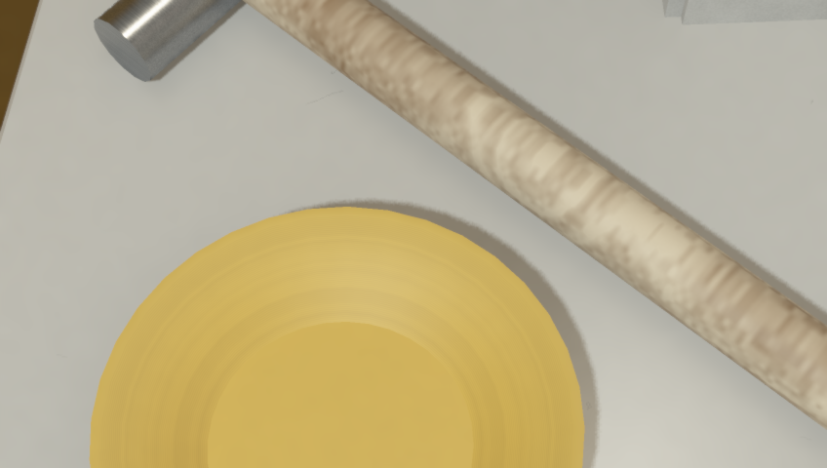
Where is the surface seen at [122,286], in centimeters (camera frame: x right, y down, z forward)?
(-9.2, 1.7, 46.1)

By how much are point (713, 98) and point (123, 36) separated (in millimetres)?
198

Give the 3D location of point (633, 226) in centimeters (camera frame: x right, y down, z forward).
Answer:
(6.7, -0.2, 43.9)

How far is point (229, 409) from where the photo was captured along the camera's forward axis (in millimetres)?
436

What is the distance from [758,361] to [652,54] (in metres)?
0.12

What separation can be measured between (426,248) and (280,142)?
7.2cm

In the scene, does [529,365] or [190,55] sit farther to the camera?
[190,55]

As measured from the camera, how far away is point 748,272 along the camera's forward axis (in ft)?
1.43

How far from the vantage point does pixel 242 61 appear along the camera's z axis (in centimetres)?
50.0

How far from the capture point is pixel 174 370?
17.08 inches

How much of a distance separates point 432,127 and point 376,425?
9.9 cm

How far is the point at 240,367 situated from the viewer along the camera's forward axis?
0.44 meters

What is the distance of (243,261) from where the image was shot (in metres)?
0.45

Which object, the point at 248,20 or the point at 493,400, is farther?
the point at 248,20

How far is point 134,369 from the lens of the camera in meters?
0.43

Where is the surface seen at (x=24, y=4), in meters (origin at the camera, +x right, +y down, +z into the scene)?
(-0.308, -0.182, 1.152)

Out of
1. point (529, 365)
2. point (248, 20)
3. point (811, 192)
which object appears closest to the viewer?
point (529, 365)

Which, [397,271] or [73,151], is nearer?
[397,271]

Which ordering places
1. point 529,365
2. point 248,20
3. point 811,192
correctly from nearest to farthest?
point 529,365
point 811,192
point 248,20

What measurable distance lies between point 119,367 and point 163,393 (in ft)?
0.05

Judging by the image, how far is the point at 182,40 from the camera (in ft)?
1.60

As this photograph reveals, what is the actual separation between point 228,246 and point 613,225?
4.63 inches

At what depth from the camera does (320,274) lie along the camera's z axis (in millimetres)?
449
